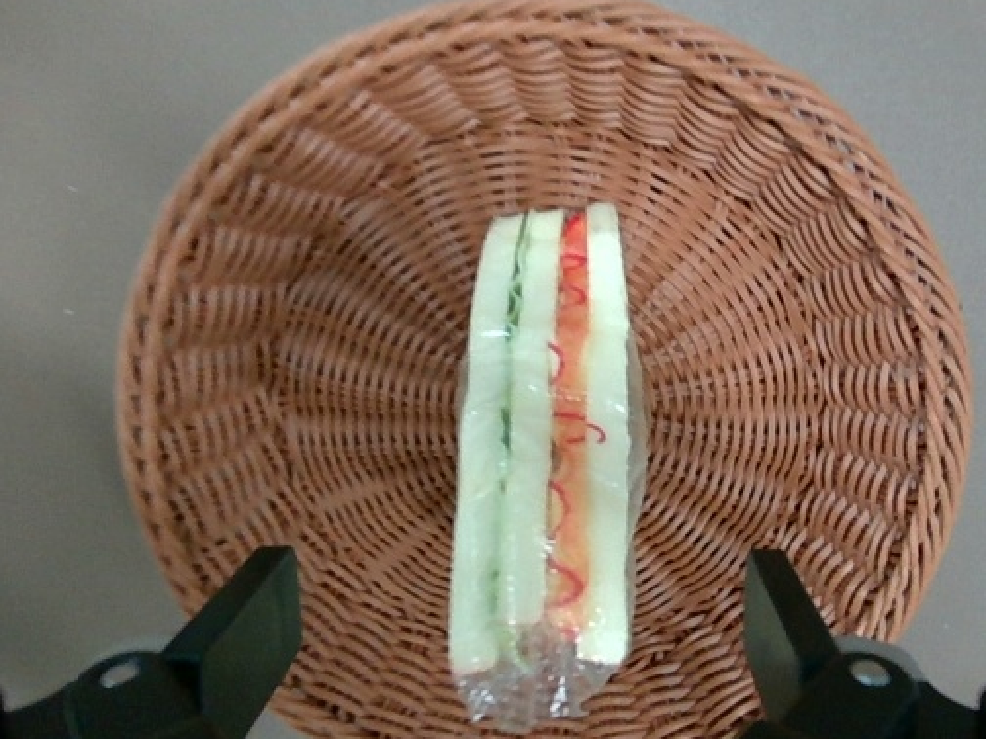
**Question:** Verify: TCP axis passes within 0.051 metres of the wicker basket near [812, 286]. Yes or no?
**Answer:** no

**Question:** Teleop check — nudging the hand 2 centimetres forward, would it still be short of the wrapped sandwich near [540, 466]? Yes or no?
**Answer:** yes

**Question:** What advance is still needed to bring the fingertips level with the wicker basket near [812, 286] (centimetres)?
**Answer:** About 14 centimetres along the axis.

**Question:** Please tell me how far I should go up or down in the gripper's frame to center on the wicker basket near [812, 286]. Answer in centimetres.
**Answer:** Go 4 centimetres up.

